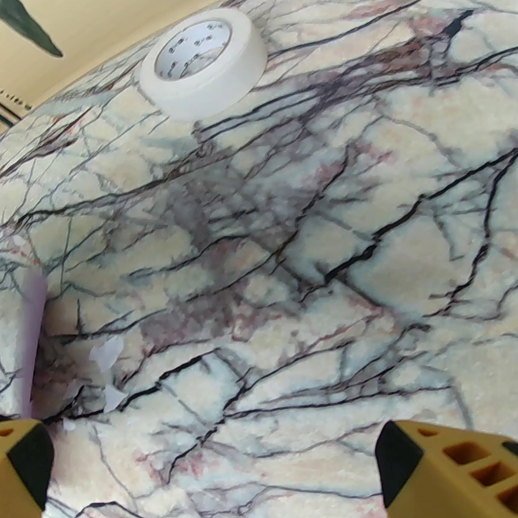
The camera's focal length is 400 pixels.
The gap from the gripper tips to the paper plane at x=31, y=333 is around thirty-one centimetres.
